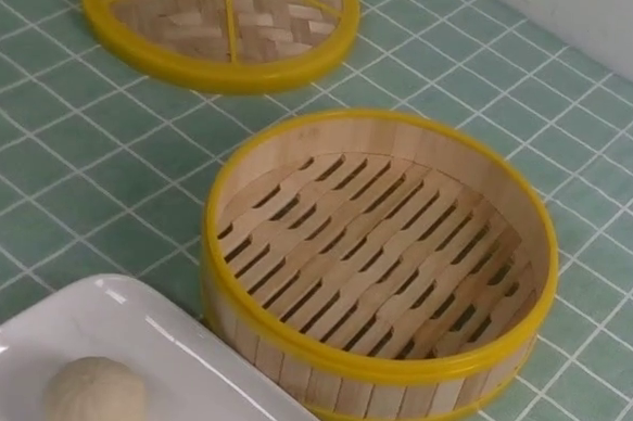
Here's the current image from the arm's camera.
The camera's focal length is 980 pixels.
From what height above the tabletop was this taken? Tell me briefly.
It's 19.5 inches up.
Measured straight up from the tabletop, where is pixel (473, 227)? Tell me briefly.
Its height is 1.1 inches.
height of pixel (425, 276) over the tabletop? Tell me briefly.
Its height is 1.0 inches.
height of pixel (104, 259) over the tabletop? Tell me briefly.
Its height is 0.0 inches.
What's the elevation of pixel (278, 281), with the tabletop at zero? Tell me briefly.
It's 1.0 inches up.
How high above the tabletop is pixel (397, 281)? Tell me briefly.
It's 1.0 inches up.
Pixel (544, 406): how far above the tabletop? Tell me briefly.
It's 0.0 inches up.
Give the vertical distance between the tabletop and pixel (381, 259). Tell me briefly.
It's 1.0 inches up.
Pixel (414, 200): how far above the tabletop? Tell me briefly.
Its height is 1.1 inches.
